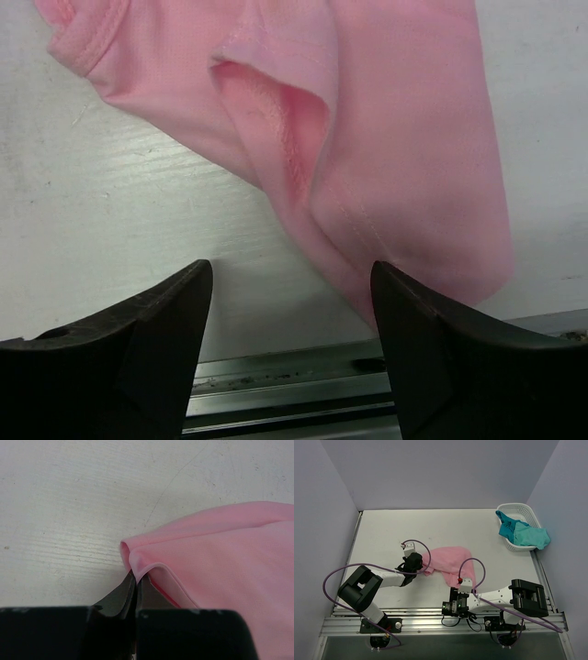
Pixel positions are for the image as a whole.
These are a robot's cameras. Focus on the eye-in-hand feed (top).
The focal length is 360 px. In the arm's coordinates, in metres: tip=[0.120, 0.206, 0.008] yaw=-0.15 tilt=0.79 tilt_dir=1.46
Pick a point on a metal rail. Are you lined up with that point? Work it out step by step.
Metal rail: pixel (276, 384)
Going straight down, the gripper lands at: (286, 259)
Error right in the image ≈ -0.003 m
Error up in the image ≈ -0.058 m
Image right, in the arm's axes = (cos(yaw), sin(yaw)) = (cos(-0.15), sin(-0.15)) = (0.989, -0.149)
Image up, in the arm's axes = (-sin(yaw), cos(yaw)) = (0.149, 0.989)
Move = error right * image right + error up * image up = -0.003 * (0.989, -0.149) + (-0.058) * (0.149, 0.989) = (-0.012, -0.057) m
Target = tip + move = (0.120, 0.206) + (-0.012, -0.057) = (0.108, 0.149) m
Distance to move = sqrt((-0.012)^2 + (-0.057)^2) = 0.058 m
Lined up (within 0.02 m)? 0.058 >= 0.02, so no
